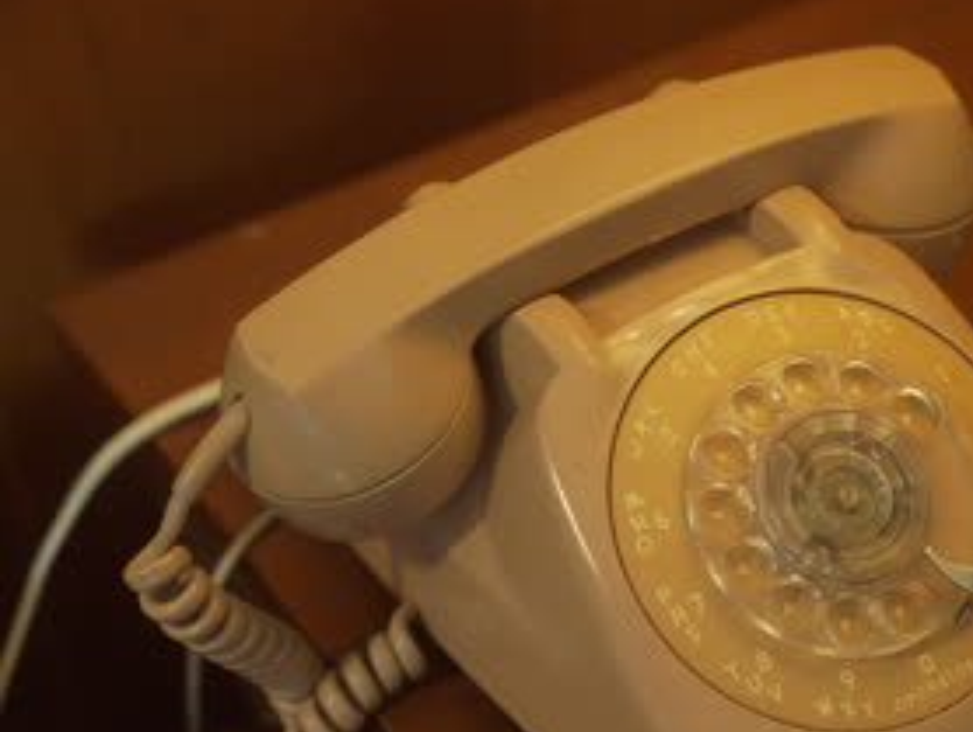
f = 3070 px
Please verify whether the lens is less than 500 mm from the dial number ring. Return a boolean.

False

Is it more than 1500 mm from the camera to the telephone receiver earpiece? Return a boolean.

False

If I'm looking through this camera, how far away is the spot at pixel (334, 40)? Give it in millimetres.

1004 mm, roughly.

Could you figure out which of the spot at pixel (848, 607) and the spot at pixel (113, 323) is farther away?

The farther one is the spot at pixel (113, 323).

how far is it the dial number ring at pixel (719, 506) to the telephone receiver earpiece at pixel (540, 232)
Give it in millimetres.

About 78 mm apart.

